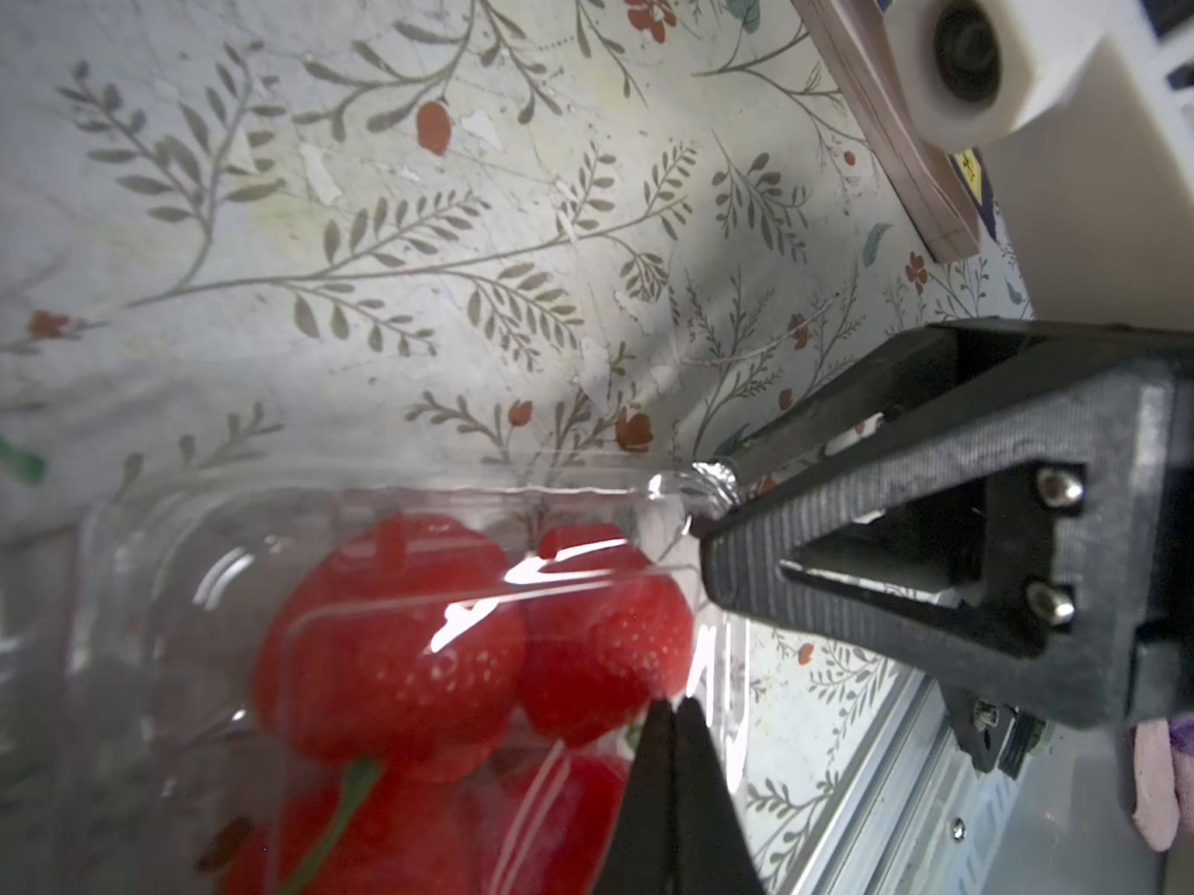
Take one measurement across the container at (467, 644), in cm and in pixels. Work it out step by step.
Real span ≈ 14.8 cm
Edges: (64, 681), (746, 681)
Apparent span = 746 - 64 = 682 px
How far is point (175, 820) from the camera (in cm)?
8.4
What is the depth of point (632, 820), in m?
0.07
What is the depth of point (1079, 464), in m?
0.08
